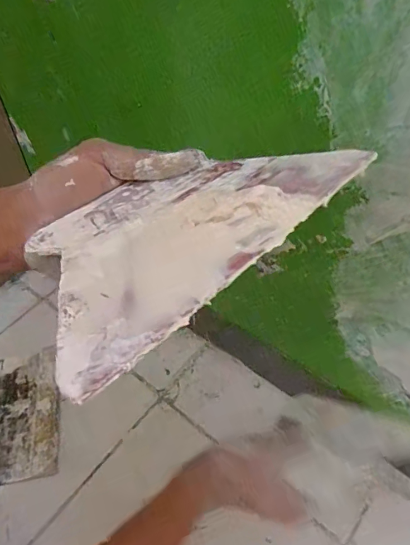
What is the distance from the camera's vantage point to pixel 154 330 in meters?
0.178

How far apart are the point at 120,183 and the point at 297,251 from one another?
22.1cm

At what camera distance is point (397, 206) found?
338mm

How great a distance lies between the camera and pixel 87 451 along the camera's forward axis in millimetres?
605

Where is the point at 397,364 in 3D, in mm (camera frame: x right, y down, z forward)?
(197, 94, 454)

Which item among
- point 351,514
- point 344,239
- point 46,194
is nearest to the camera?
point 46,194

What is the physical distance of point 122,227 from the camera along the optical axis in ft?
0.803

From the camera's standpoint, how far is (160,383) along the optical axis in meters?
0.670

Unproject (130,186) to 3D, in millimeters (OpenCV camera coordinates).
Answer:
(-51, -59, 283)

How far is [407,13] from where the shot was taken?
0.818 ft

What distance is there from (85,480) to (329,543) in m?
0.318

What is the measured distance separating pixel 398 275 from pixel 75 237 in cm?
27.9

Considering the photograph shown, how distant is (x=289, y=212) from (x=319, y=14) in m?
0.152

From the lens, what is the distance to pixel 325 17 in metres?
0.277

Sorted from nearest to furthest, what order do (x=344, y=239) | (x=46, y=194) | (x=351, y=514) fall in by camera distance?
1. (x=46, y=194)
2. (x=344, y=239)
3. (x=351, y=514)

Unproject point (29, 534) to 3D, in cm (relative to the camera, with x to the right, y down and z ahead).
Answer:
(-22.6, 33.4, 54.2)

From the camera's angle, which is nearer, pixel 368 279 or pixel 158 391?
pixel 368 279

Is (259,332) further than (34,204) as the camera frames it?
Yes

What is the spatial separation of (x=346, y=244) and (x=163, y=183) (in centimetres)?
19.4

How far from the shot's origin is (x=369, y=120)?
11.96 inches

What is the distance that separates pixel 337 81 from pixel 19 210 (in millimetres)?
239

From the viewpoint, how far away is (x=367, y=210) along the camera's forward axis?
357 mm
